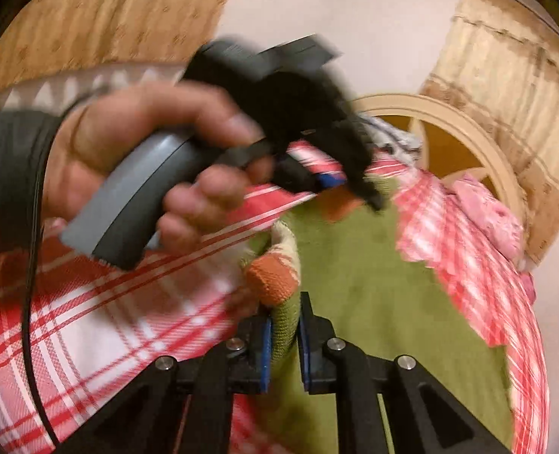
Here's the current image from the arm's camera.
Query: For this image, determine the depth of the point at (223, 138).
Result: Approximately 3.8 inches
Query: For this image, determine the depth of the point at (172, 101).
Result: Approximately 3.2 inches
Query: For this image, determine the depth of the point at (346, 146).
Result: Approximately 5.4 inches
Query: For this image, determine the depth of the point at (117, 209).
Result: Approximately 2.9 inches
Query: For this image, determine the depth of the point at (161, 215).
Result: Approximately 3.5 inches
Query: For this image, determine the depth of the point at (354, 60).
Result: Approximately 57.2 inches
